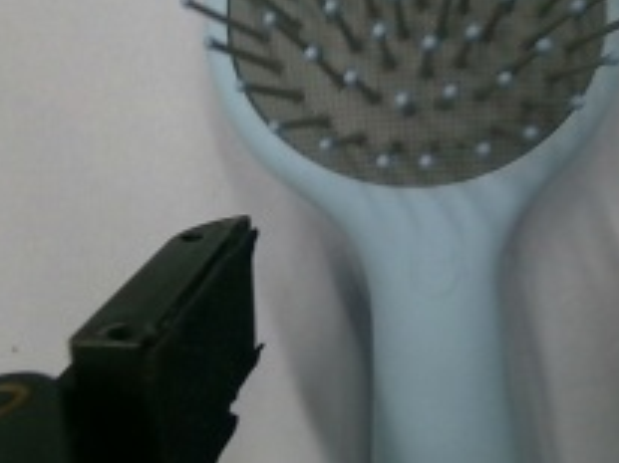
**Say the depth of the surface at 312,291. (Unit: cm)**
11.9 centimeters

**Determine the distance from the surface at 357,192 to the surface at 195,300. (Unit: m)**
0.027 meters

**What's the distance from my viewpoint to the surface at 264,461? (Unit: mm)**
118 millimeters

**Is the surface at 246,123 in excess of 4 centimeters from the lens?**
Yes

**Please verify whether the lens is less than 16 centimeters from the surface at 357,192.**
Yes

